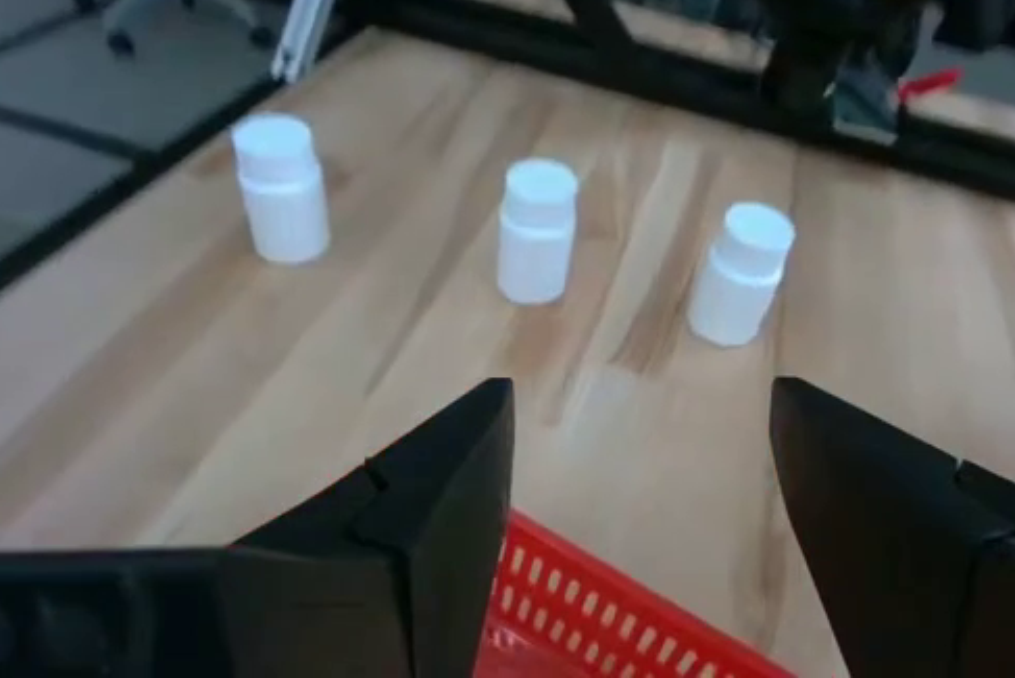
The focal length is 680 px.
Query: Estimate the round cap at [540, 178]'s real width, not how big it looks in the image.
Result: Looks like 3.2 centimetres.
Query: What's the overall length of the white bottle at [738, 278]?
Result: Roughly 7.7 centimetres.
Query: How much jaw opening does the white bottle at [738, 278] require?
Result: Around 3.8 centimetres, I'd say.
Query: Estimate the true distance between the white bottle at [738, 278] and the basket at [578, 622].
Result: About 18.0 centimetres apart.
